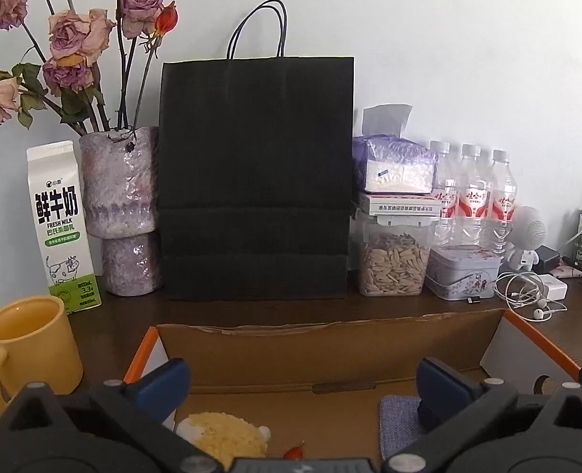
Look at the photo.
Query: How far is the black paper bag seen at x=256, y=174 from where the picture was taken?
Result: 452 mm
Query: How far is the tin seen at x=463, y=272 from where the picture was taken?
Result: 468 mm
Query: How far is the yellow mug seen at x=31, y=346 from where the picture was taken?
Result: 235 mm
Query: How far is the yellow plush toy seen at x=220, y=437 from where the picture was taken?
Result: 181 mm
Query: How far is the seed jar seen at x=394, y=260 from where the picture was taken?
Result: 476 mm
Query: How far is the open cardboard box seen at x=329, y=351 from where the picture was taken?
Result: 291 mm
